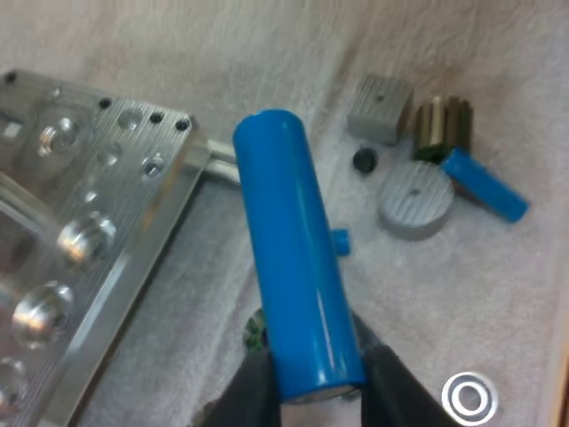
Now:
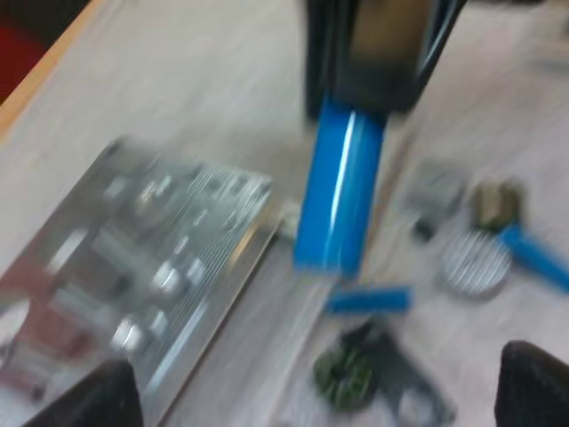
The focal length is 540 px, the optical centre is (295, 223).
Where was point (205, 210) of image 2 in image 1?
[115, 155]
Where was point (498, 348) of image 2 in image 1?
[439, 290]
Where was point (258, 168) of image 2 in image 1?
[178, 99]
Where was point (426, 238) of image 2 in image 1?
[366, 172]
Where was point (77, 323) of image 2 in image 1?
out of view
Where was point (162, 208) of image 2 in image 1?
[64, 155]
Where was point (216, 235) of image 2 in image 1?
[128, 184]
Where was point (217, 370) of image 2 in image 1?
[144, 331]
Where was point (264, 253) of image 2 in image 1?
[189, 198]
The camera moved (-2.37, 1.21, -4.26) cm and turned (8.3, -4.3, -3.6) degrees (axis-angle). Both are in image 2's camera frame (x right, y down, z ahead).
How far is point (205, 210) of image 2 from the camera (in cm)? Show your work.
Match in image 1: (115, 155)
Lens distortion: small
With the camera's turn undone = (115, 155) rotated by (-8.3, 4.3, 3.6) degrees = (162, 225)
Disparity in x = 162 - 205 = -43 px
Pixels from centre = 162 - 295 = -133 px
Depth = (focal length * move right - pixels from centre * move ahead) / disparity = (540 * (-2.37) - (-133) * (-4.26)) / (-43) = (-1279.8 - 566.58) / (-43) = -1846.38 / (-43) = 42.9 cm
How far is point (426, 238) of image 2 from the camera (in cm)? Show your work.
Match in image 1: (366, 172)
Lens distortion: small
With the camera's turn undone = (366, 172) rotated by (-8.3, 4.3, 3.6) degrees = (408, 256)
Disparity in x = 408 - 426 = -18 px
Pixels from centre = 408 - 295 = 113 px
Depth = (focal length * move right - pixels from centre * move ahead) / disparity = (540 * (-2.37) - 113 * (-4.26)) / (-18) = (-1279.8 - (-481.38)) / (-18) = -798.42 / (-18) = 44.4 cm
